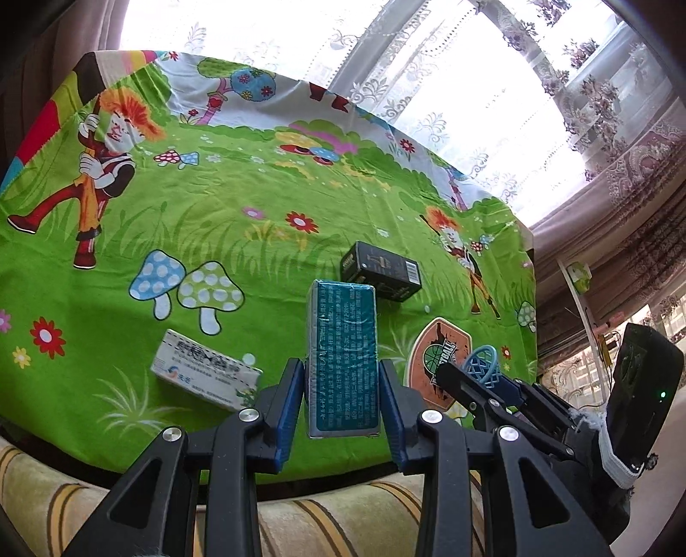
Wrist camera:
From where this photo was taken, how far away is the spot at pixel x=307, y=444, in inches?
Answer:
7.3 inches
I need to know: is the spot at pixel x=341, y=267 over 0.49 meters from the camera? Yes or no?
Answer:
no
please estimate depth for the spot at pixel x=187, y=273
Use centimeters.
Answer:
20.4 centimeters
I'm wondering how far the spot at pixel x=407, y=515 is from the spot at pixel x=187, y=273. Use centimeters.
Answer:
26.1 centimeters
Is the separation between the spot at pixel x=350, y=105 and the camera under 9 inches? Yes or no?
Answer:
no
